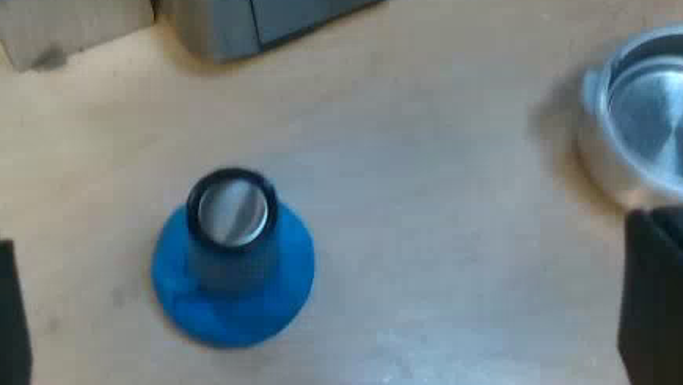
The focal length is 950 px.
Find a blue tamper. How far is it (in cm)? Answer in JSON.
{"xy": [234, 252], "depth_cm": 24.1}
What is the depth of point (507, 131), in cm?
33.4
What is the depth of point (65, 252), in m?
0.308
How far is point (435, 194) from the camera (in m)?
0.323
